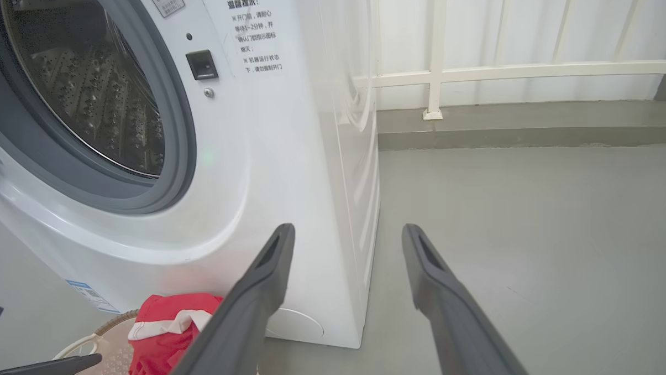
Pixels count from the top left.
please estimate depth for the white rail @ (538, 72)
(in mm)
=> 973 mm, roughly.
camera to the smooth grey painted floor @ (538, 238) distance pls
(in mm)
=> Approximately 618 mm.
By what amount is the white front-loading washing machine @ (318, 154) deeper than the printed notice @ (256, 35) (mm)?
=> My estimate is 43 mm.
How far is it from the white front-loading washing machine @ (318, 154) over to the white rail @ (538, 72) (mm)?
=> approx 1120 mm
